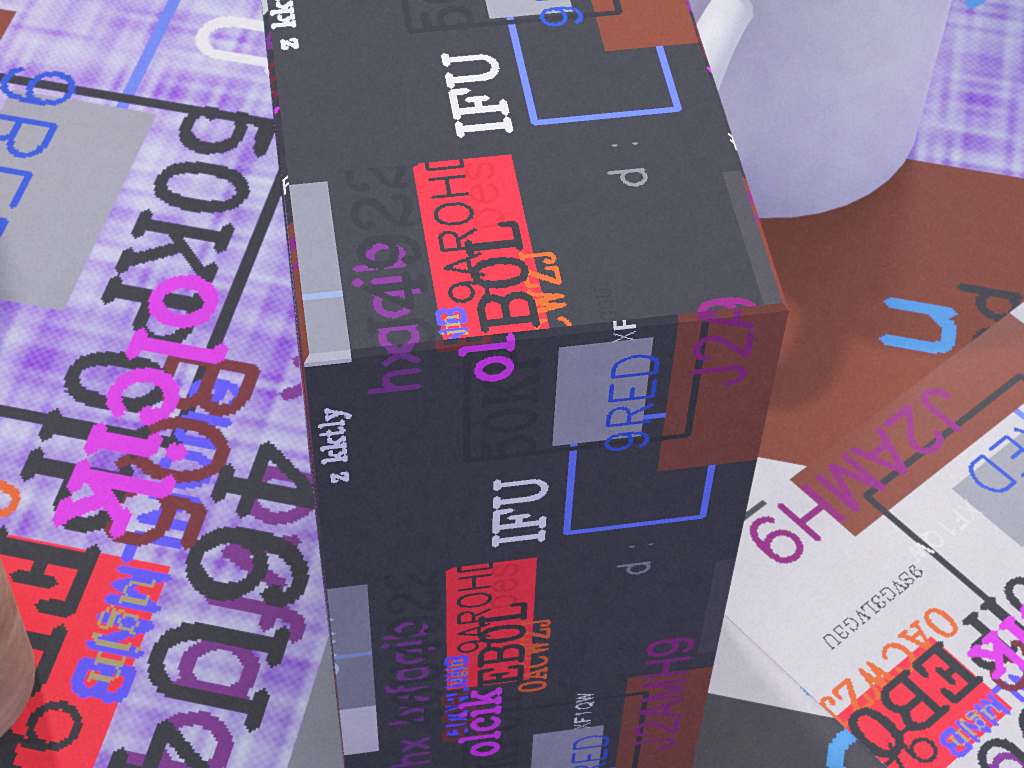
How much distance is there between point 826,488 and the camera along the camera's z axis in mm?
426

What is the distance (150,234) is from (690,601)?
0.687ft

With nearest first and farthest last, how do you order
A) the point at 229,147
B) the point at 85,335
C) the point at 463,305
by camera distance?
the point at 463,305
the point at 85,335
the point at 229,147

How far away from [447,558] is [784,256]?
203 mm

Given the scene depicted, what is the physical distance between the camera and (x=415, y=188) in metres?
0.266

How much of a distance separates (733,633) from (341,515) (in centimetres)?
14.9

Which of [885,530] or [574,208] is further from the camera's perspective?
[885,530]

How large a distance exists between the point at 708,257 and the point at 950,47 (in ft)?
0.930

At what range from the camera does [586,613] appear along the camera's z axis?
309mm

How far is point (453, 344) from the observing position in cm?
25.0

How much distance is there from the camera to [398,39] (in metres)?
0.285

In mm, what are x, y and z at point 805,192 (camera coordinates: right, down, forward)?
(73, -47, 470)

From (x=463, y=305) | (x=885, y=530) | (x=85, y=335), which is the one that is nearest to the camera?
(x=463, y=305)

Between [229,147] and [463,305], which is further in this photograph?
[229,147]

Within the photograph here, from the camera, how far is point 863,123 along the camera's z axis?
1.500 feet

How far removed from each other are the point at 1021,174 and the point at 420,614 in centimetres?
25.3

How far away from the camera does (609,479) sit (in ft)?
0.918

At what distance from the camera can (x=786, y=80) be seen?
1.443 ft

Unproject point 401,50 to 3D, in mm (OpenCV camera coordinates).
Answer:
(-16, -50, 283)

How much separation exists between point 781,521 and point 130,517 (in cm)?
14.3

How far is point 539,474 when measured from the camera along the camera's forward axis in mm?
276

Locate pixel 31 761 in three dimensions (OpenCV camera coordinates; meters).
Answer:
(-0.096, 0.075, 0.381)
